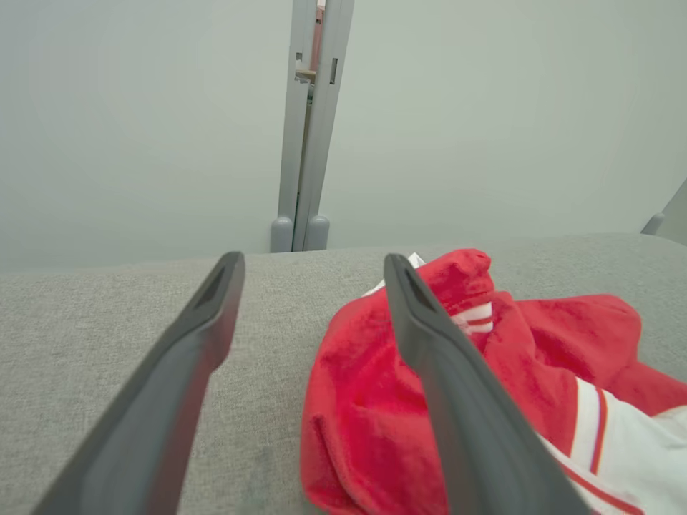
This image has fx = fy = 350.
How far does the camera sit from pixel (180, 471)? Close to 64 millimeters.
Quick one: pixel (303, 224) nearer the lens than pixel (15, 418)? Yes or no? no
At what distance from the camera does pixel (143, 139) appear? Roughly 451 millimeters.
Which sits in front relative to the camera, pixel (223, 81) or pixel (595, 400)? Pixel (595, 400), I think.
